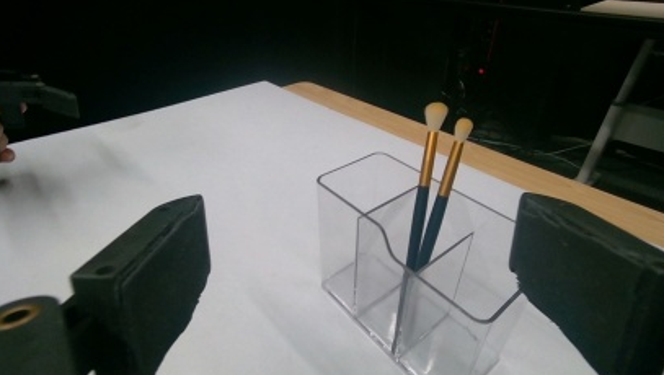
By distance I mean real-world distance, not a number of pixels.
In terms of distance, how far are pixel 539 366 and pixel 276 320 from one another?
18.0 centimetres

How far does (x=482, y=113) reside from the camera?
78.47 inches

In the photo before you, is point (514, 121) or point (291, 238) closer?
point (291, 238)

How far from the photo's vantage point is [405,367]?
0.229 metres

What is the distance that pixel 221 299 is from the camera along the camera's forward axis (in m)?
0.275

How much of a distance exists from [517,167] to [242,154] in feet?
1.206

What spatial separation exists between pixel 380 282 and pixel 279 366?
8.9 centimetres

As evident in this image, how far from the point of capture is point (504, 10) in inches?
39.27

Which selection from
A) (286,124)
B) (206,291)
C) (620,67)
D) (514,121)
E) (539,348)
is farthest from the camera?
(514,121)

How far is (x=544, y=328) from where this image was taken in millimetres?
254

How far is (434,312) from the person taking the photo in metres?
0.181

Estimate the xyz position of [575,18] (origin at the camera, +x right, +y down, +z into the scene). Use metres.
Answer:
(0.611, -0.425, 0.889)

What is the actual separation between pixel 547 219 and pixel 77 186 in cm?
47.0

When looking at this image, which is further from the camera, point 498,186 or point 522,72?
point 522,72

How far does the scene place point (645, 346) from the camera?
6.2cm

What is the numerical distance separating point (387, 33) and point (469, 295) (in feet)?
5.174

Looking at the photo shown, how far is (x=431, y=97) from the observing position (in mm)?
1653

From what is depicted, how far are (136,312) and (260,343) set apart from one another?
205 millimetres

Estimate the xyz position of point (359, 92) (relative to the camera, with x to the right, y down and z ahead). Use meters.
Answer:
(0.128, -0.443, 1.648)

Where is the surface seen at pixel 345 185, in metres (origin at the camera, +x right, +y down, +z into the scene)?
(0.009, -0.002, 0.248)

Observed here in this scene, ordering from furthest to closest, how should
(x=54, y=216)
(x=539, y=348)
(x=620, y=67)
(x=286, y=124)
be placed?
(x=620, y=67), (x=286, y=124), (x=54, y=216), (x=539, y=348)

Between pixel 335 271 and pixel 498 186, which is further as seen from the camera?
pixel 498 186

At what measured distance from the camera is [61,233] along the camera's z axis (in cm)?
33.8
